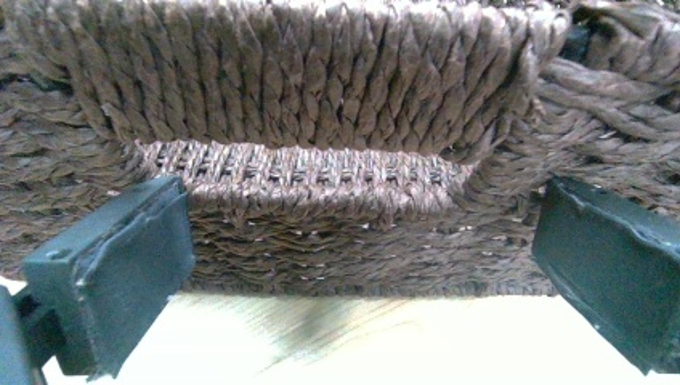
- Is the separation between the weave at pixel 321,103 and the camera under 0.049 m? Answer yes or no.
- No.
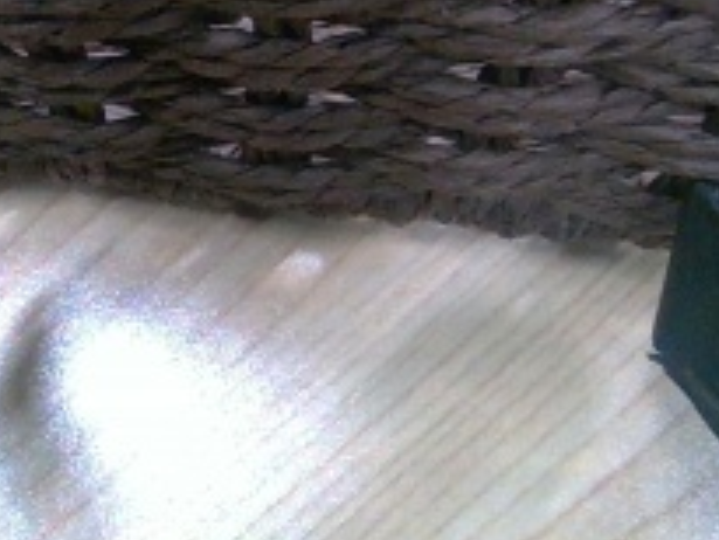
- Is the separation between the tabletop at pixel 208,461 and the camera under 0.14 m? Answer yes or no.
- Yes.
